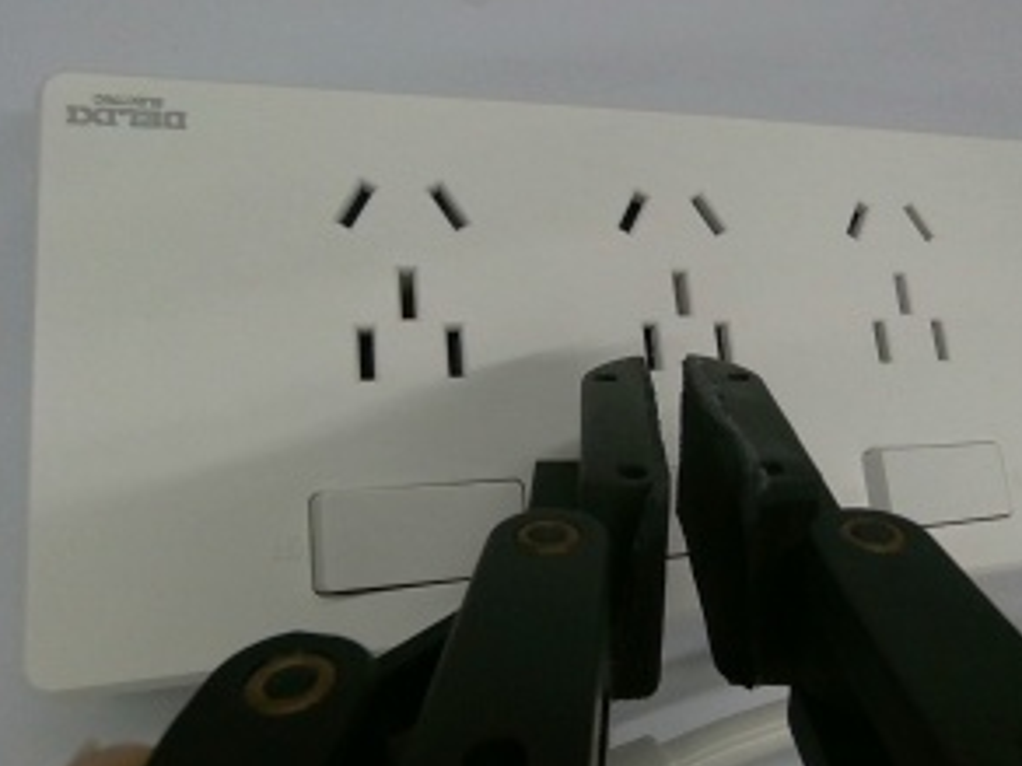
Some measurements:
If the camera turned toward the switch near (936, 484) and badly overshot, from which edge of the view would the switch leave, left or right?
Answer: left
With col = 1 - int(2 * x / width), which index would the switch get, column 0 or column 1?
Answer: column 0
Sweeping a ruler's edge top-to-bottom across the picture, which object does it meet first, the switch or the white power strip?
Answer: the white power strip
To set a cup down right next to the white power strip, which side of the image should it go on, left or right?
Answer: left
